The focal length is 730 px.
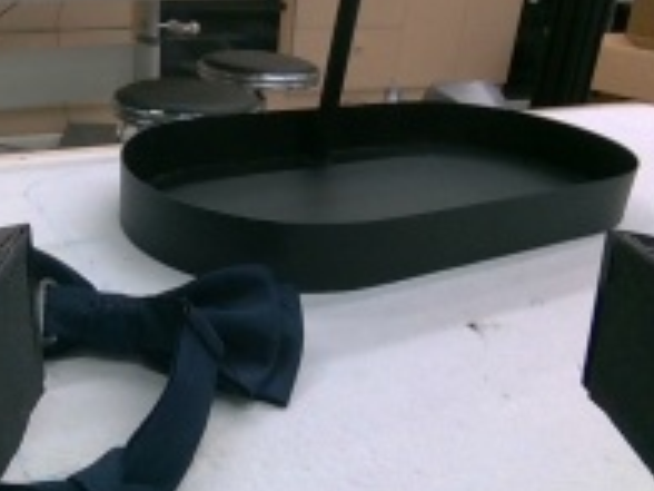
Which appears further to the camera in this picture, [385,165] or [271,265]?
[385,165]

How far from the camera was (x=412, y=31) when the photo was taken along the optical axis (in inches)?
133.17

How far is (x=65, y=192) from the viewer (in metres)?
0.36

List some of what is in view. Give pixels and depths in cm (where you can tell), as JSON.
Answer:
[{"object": "dark navy bow tie", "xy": [181, 405]}, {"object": "black oval tray", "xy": [378, 188], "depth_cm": 41.2}]

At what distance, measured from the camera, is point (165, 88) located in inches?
61.51

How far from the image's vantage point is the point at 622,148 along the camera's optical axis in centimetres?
43.5

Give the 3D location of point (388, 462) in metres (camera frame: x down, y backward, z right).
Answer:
(0.060, -0.204, 0.016)

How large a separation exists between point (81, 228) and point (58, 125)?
2.41 m

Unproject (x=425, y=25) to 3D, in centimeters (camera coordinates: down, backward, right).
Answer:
(-102.2, -341.0, 44.4)

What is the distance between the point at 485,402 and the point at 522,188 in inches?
9.09

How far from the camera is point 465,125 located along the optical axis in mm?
501

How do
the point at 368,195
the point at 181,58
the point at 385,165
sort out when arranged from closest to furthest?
the point at 368,195 → the point at 385,165 → the point at 181,58

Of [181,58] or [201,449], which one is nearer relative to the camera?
[201,449]

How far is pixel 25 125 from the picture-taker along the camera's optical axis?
98.25 inches

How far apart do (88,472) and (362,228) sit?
0.15 m

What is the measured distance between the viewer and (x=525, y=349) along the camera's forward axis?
272 mm

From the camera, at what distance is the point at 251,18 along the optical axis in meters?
2.92

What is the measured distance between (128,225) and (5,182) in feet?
0.32
